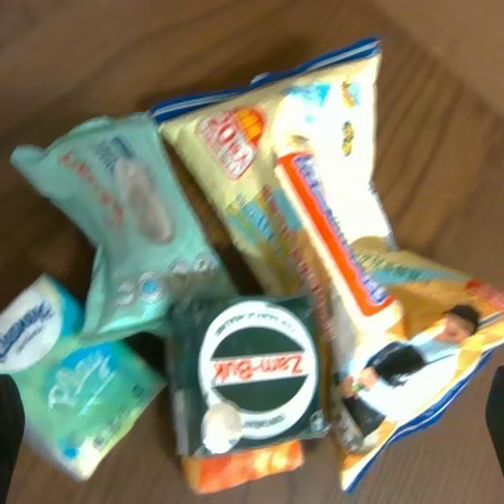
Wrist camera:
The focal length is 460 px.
What depth does the camera see the dark green packet seen at (244, 366) at? A rough figure will do.
The z-distance from the camera to the dark green packet seen at (244, 366) is 7 in.
In this image, is the dark green packet seen at (244, 366) narrower than 6 in?
yes
